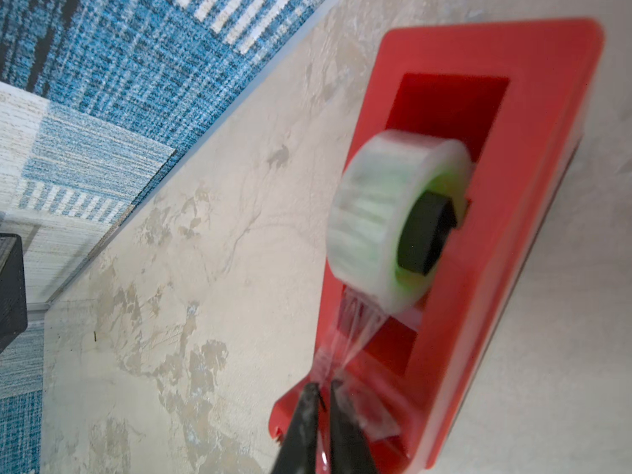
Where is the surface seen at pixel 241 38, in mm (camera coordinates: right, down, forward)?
(-64, -159, 248)

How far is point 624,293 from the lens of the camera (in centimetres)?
10.1

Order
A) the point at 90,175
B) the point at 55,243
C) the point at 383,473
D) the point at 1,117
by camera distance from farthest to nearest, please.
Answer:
1. the point at 55,243
2. the point at 90,175
3. the point at 1,117
4. the point at 383,473

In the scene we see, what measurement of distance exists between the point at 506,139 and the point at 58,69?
0.324 metres

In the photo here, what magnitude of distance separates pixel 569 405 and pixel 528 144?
10.2cm

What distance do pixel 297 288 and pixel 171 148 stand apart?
0.250 meters

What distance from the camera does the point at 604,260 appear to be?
0.343ft

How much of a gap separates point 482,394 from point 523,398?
0.050 ft

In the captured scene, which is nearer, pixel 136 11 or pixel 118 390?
pixel 136 11

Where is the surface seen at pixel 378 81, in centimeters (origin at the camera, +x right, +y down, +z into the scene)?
(2.1, -4.9, 9.5)

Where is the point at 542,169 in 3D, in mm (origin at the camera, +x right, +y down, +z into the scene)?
(56, -16, 69)

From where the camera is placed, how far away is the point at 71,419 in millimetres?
466

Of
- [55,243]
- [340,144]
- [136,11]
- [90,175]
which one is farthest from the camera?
[55,243]

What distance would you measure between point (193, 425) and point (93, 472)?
10.72 inches

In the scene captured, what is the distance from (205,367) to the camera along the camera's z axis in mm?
254

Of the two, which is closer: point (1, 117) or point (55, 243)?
point (1, 117)

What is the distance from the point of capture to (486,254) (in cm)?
7.1

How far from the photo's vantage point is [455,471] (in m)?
0.129

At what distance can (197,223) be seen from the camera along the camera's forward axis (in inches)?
11.11

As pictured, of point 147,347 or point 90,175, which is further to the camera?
point 90,175

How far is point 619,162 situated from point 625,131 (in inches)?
0.43

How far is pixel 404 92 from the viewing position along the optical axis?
0.092 metres

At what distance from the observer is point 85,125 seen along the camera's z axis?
11.36 inches
